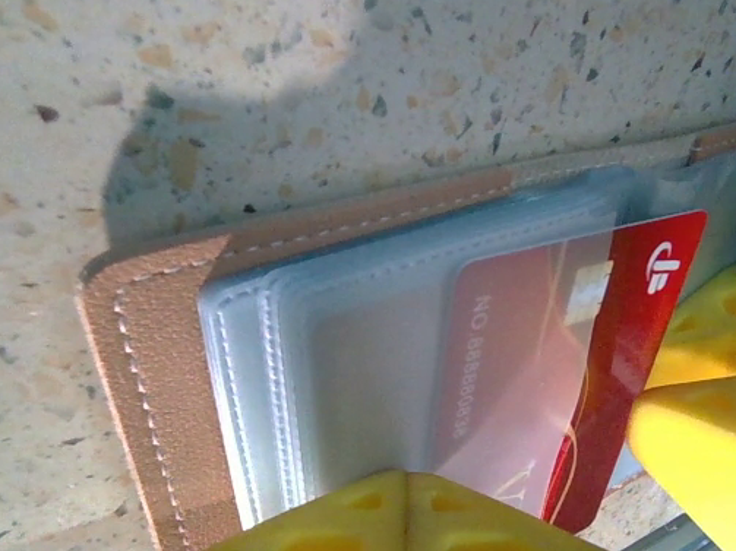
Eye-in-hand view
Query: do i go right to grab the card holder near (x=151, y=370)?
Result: no
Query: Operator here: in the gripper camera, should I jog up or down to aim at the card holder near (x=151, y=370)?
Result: Shift up, then it points at the card holder near (x=151, y=370).
